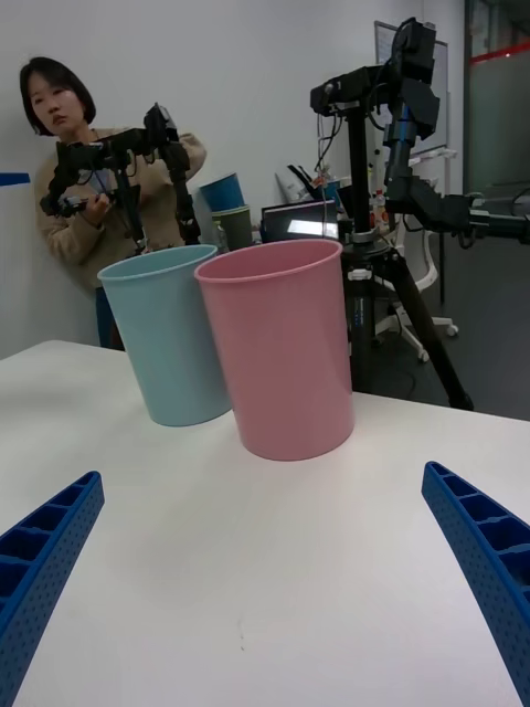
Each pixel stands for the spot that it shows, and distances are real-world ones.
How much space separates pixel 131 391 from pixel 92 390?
8.4 centimetres

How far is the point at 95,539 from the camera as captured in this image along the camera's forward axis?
430mm

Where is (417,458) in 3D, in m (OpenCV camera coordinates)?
(0.166, 0.108, 0.457)

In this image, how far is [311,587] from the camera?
1.125 ft

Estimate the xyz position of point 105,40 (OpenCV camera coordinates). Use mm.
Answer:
(-585, -1195, 1617)

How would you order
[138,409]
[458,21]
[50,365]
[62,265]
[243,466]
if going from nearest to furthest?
[243,466] < [138,409] < [50,365] < [62,265] < [458,21]

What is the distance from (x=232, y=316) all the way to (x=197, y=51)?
81.02 inches

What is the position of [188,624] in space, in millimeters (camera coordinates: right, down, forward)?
(-56, 207, 332)

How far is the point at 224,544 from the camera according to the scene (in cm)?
39.9

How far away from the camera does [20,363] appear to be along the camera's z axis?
963 millimetres

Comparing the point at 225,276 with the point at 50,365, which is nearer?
the point at 225,276

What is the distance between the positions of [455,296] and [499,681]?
2.98 metres

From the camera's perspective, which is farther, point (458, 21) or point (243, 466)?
point (458, 21)

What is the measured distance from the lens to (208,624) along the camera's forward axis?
1.079 ft

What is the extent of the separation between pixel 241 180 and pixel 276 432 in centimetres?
204.3

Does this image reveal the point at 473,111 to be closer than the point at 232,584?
No

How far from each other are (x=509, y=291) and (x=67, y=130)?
2.75 meters

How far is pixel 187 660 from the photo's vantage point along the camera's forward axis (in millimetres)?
306

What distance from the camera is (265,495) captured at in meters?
0.45

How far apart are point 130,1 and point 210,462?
77.10 inches

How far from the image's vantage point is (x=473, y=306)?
2742 mm

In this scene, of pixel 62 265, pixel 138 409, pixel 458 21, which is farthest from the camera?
pixel 458 21

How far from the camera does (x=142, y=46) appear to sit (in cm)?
173.6
